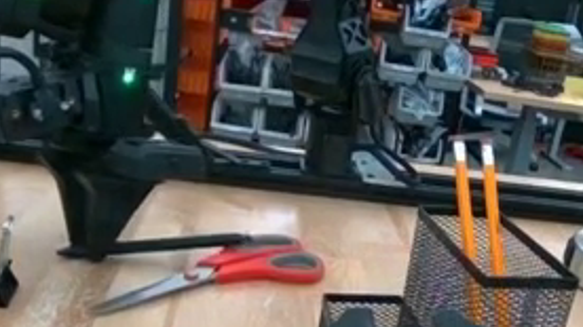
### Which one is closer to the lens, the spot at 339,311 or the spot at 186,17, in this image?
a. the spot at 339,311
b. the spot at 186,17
a. the spot at 339,311

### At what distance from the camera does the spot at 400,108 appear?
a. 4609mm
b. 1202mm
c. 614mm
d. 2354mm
d. 2354mm

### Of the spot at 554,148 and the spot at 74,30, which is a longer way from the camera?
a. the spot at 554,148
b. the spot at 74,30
a. the spot at 554,148

